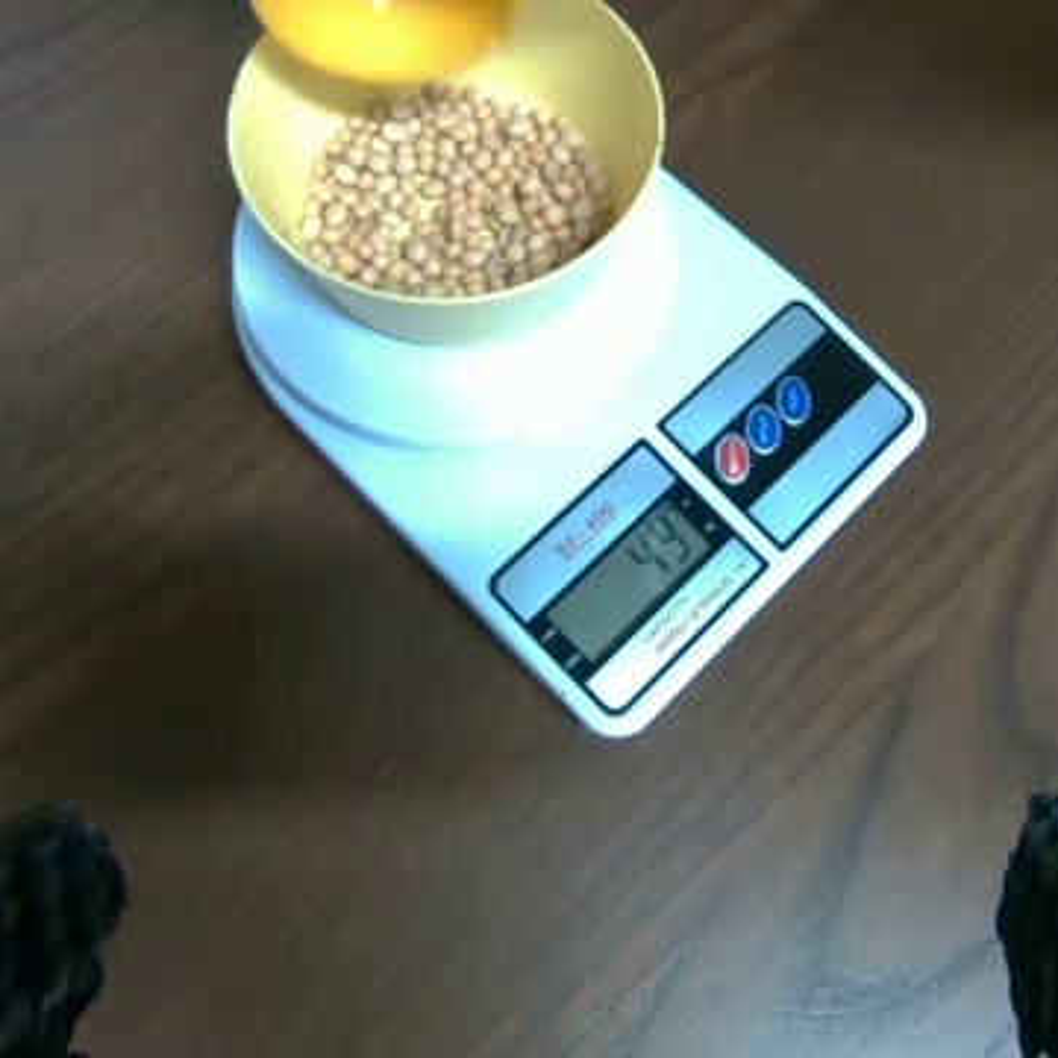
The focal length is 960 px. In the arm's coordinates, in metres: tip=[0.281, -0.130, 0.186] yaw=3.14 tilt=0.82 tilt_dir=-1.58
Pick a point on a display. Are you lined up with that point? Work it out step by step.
Display: pixel (662, 548)
Going straight down, the gripper lands at: (558, 886)
Error right in the image: about 0.030 m
Error up in the image: about 0.096 m
Image right, in the arm's axes = (cos(yaw), sin(yaw)) = (cos(3.14), sin(3.14)) = (-1.000, 0.002)
Image up, in the arm's axes = (-sin(yaw), cos(yaw)) = (-0.002, -1.000)
Move = error right * image right + error up * image up = 0.030 * (-1.000, 0.002) + 0.096 * (-0.002, -1.000) = (-0.030, -0.096) m
Target = tip + move = (0.281, -0.130) + (-0.030, -0.096) = (0.251, -0.226) m
Distance to move = sqrt((-0.030)^2 + (-0.096)^2) = 0.101 m
Lined up (within 0.02 m)? 0.101 >= 0.02, so no
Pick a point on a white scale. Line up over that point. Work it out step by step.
White scale: pixel (615, 459)
Going straight down, the gripper lands at: (558, 886)
Error right in the image: about 0.016 m
Error up in the image: about 0.122 m
Image right, in the arm's axes = (cos(yaw), sin(yaw)) = (cos(3.14), sin(3.14)) = (-1.000, 0.002)
Image up, in the arm's axes = (-sin(yaw), cos(yaw)) = (-0.002, -1.000)
Move = error right * image right + error up * image up = 0.016 * (-1.000, 0.002) + 0.122 * (-0.002, -1.000) = (-0.016, -0.122) m
Target = tip + move = (0.281, -0.130) + (-0.016, -0.122) = (0.265, -0.252) m
Distance to move = sqrt((-0.016)^2 + (-0.122)^2) = 0.123 m
Lined up before the move (within 0.02 m)? 0.123 >= 0.02, so no
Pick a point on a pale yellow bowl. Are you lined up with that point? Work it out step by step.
Pale yellow bowl: pixel (571, 63)
Going straight down, the gripper lands at: (558, 886)
Error right in the image: about 0.002 m
Error up in the image: about 0.235 m
Image right, in the arm's axes = (cos(yaw), sin(yaw)) = (cos(3.14), sin(3.14)) = (-1.000, 0.002)
Image up, in the arm's axes = (-sin(yaw), cos(yaw)) = (-0.002, -1.000)
Move = error right * image right + error up * image up = 0.002 * (-1.000, 0.002) + 0.235 * (-0.002, -1.000) = (-0.002, -0.235) m
Target = tip + move = (0.281, -0.130) + (-0.002, -0.235) = (0.279, -0.365) m
Distance to move = sqrt((-0.002)^2 + (-0.235)^2) = 0.235 m
Lined up (within 0.02 m)? 0.235 >= 0.02, so no
